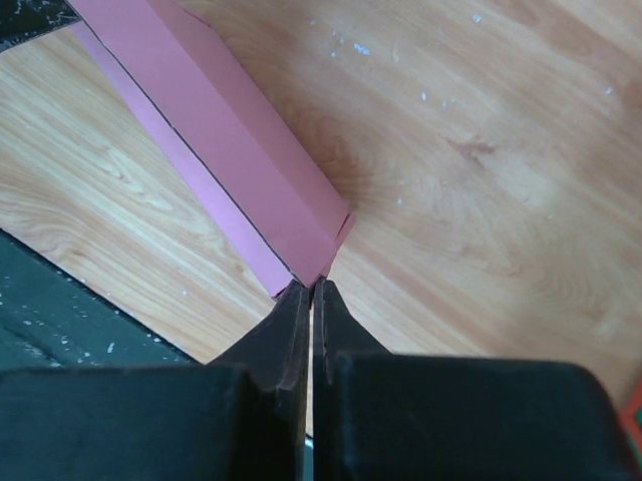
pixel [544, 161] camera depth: 0.21 m.
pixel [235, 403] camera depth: 0.03 m.
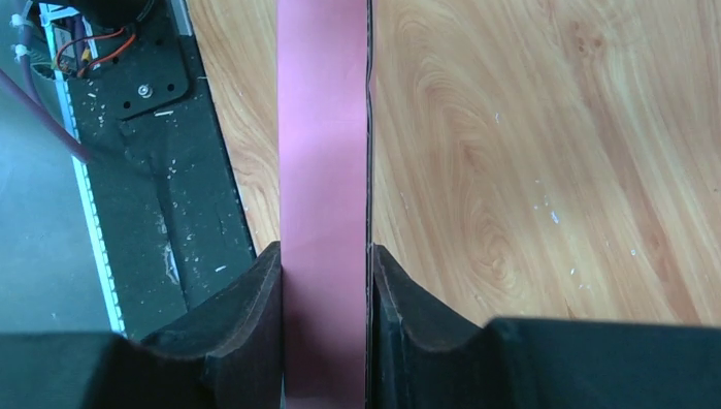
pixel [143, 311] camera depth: 0.33 m.
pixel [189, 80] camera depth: 0.34 m.
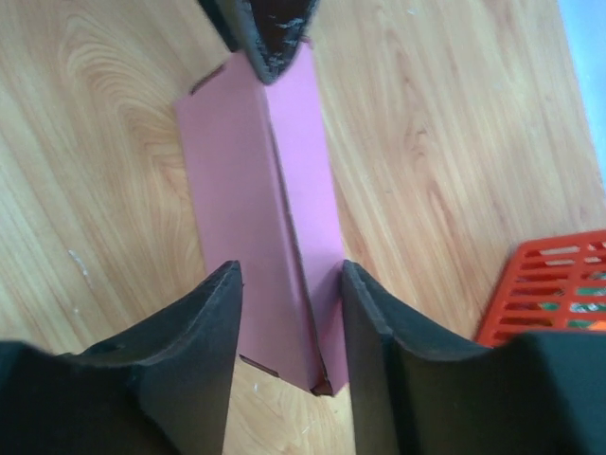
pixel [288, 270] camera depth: 0.14 m.
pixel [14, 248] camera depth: 0.16 m.
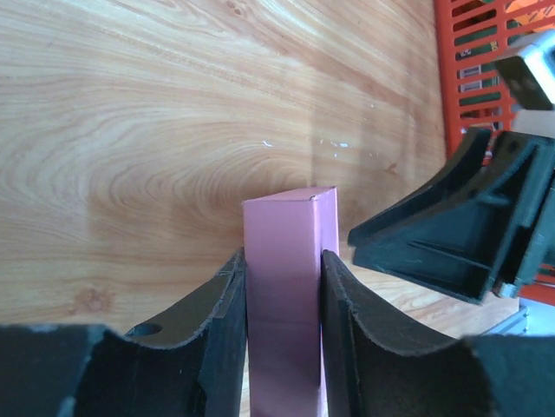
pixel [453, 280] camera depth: 0.23 m.
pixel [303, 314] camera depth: 0.12 m.
